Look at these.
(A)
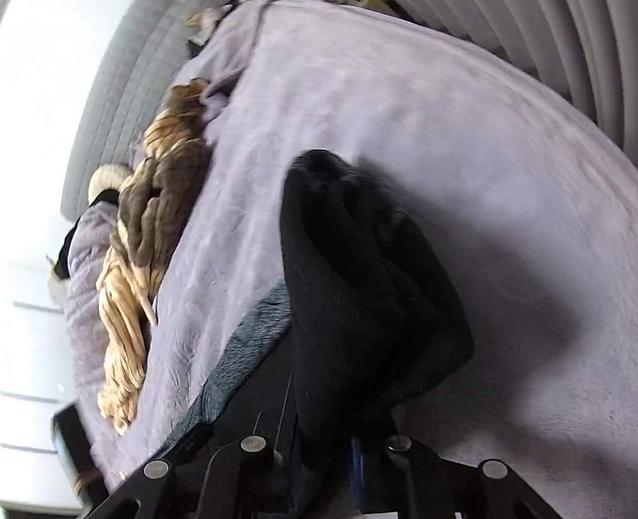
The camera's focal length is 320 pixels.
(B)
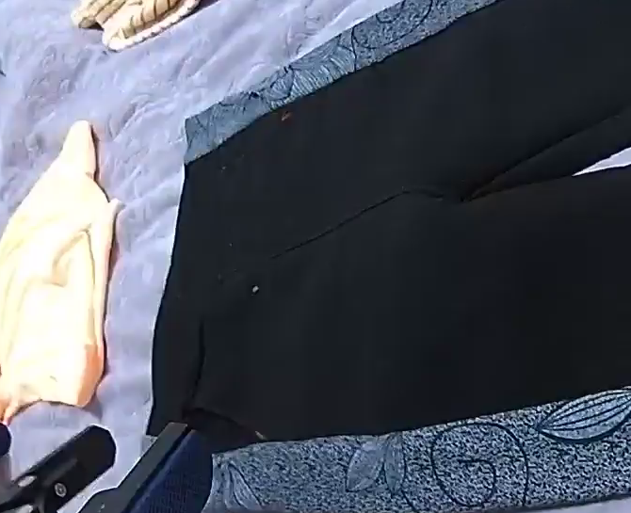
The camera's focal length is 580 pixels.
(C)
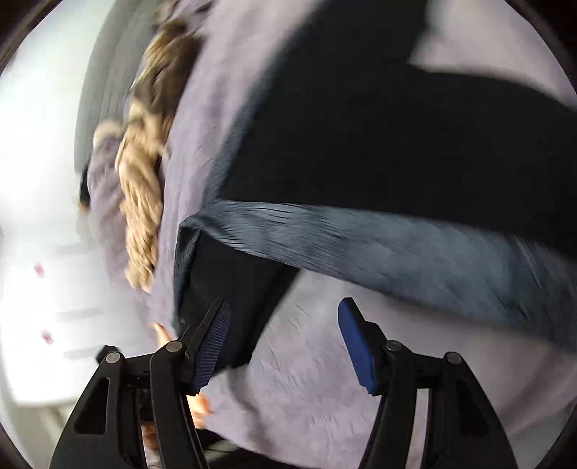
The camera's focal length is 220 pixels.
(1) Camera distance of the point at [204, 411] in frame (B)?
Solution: It's about 15.6 in away.
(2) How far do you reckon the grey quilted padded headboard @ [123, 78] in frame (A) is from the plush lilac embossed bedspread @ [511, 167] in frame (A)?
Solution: Close to 63.6 in.
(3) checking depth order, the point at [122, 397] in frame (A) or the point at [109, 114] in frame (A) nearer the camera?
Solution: The point at [122, 397] in frame (A) is closer to the camera.
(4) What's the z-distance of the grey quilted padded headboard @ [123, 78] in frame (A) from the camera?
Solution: Its depth is about 43.3 in.
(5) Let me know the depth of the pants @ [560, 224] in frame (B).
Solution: 10.4 in or so.
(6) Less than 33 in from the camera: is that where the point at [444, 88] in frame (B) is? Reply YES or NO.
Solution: YES.
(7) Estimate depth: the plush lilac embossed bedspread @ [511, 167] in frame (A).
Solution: It's roughly 4.6 in from the lens.
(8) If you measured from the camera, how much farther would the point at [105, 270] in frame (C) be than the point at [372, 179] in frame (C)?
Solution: 29.9 in more distance.
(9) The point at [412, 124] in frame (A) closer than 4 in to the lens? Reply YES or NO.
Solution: NO.
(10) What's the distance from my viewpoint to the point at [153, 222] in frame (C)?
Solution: About 20.7 in from the camera.
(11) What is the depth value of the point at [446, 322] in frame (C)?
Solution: Maybe 4.2 in.
